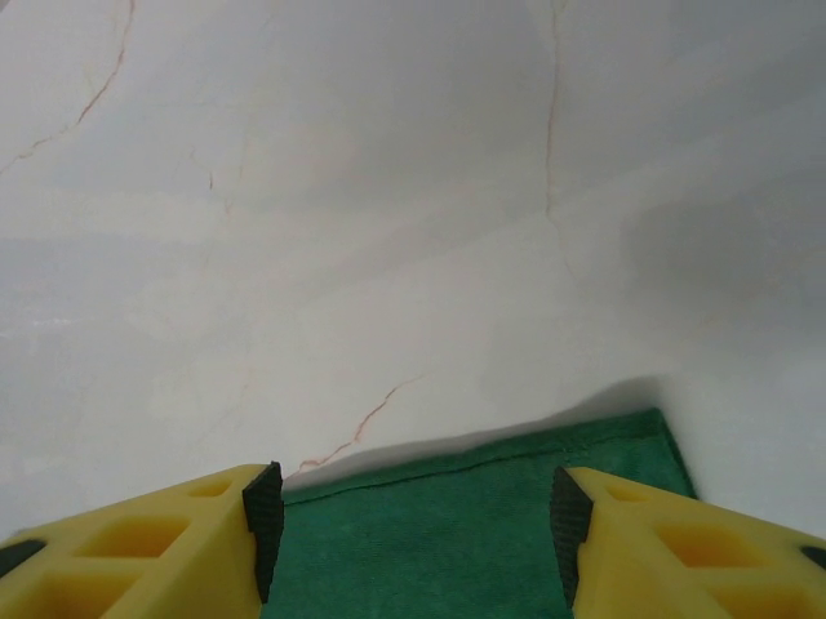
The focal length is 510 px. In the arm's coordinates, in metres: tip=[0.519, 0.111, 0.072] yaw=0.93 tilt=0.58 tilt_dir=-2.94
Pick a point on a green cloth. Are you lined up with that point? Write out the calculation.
Green cloth: at (443, 535)
Going straight down, the gripper lands at: (502, 414)
Error right in the image ~ -0.017 m
Error up in the image ~ -0.039 m
Image right, in the arm's axes = (cos(yaw), sin(yaw)) = (cos(0.93), sin(0.93)) = (0.598, 0.802)
Image up, in the arm's axes = (-sin(yaw), cos(yaw)) = (-0.802, 0.598)
Move = error right * image right + error up * image up = -0.017 * (0.598, 0.802) + (-0.039) * (-0.802, 0.598) = (0.021, -0.037) m
Target = tip + move = (0.519, 0.111) + (0.021, -0.037) = (0.540, 0.074) m
Length of the move = sqrt(0.021**2 + (-0.037)**2) = 0.043 m
Lined up (within 0.02 m)? 0.043 >= 0.02, so no
